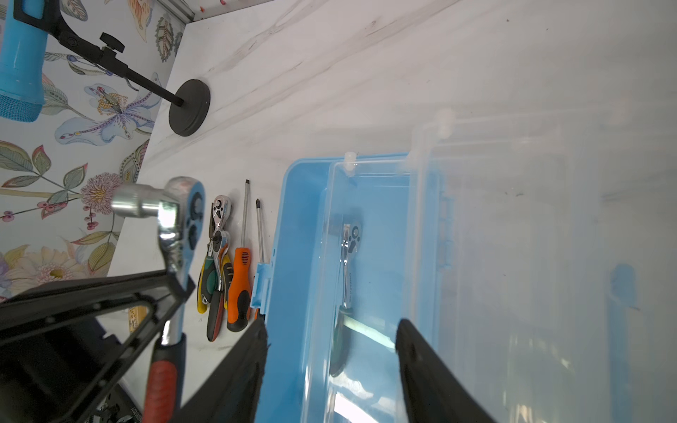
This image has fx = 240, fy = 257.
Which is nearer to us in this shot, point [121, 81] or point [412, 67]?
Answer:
Point [412, 67].
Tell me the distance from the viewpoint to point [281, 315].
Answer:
250 mm.
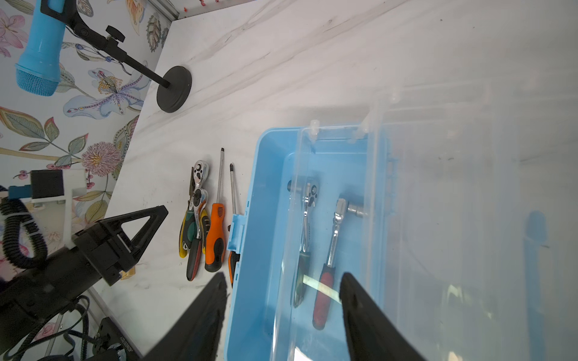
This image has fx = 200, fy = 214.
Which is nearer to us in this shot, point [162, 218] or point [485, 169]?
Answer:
Point [485, 169].
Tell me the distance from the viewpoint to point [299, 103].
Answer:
334 mm.
